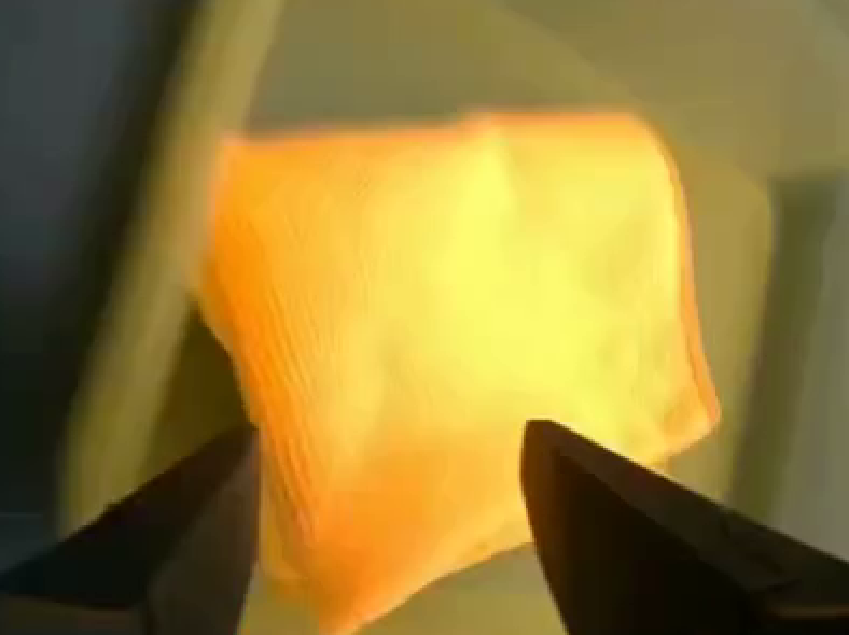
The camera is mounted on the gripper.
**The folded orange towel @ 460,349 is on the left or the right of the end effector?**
Right!

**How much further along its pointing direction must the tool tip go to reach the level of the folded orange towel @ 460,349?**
Approx. 4.4 centimetres.

